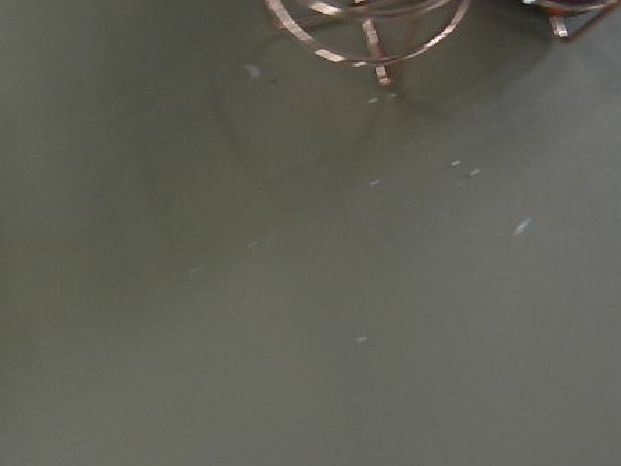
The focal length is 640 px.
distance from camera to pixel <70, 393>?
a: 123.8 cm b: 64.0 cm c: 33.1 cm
c
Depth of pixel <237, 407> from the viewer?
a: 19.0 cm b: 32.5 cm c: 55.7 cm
b
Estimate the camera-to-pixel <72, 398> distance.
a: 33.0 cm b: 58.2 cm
a
